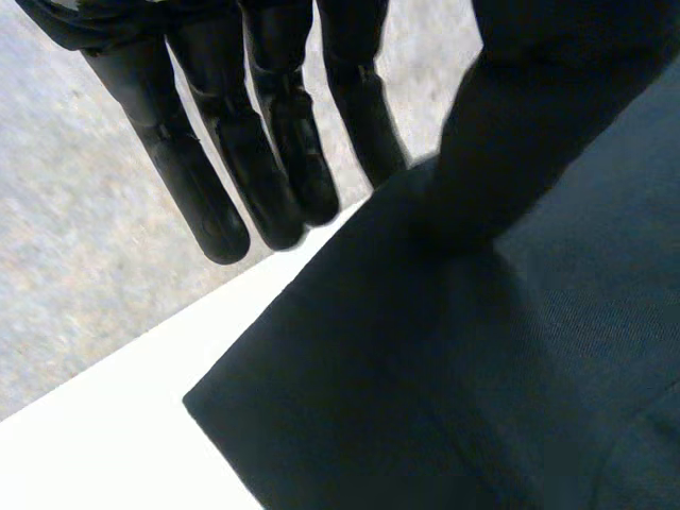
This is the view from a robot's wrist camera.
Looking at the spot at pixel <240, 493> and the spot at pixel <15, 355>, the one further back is the spot at pixel <15, 355>.
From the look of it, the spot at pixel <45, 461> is 0.39 metres from the camera.
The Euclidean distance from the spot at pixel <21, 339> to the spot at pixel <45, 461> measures 0.21 metres.
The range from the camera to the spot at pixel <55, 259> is 0.54 metres.
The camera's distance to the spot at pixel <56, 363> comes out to 0.56 metres.
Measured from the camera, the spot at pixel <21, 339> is 0.53 metres away.
